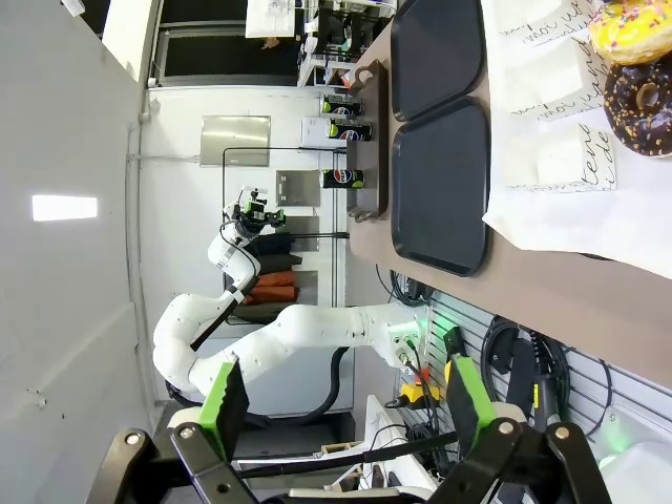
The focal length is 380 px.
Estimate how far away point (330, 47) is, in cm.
219.3
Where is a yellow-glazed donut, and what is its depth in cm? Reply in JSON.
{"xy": [620, 42], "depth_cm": 18.1}
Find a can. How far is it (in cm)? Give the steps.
Position in the image: (332, 179)
Edge pixels: (320, 179), (363, 179)
Apparent size = 363 - 320 = 43 px
Physical size: about 11.5 cm
Distance from the camera = focal length * physical size / apparent size = 380 * 11.5 / 43 = 101.6 cm
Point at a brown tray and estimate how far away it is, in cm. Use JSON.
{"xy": [368, 156], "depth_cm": 97.3}
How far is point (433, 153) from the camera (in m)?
0.632
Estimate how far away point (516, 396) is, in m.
0.609
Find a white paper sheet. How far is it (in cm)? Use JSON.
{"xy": [622, 225], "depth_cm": 26.5}
